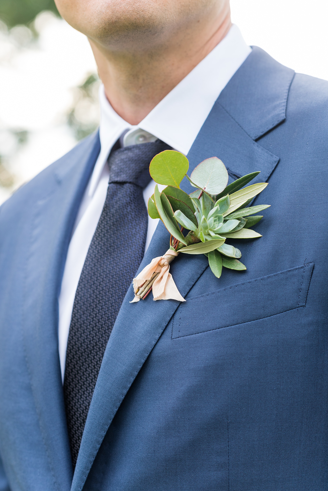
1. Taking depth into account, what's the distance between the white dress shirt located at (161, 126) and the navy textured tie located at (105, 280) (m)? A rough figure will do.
0.13
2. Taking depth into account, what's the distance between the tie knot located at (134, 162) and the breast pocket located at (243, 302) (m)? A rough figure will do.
0.16
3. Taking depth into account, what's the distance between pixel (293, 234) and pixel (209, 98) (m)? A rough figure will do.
0.14
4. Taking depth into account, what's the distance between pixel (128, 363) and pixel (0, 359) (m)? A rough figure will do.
0.16
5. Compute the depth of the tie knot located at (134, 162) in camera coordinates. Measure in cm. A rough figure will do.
43
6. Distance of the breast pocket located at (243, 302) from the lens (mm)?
337
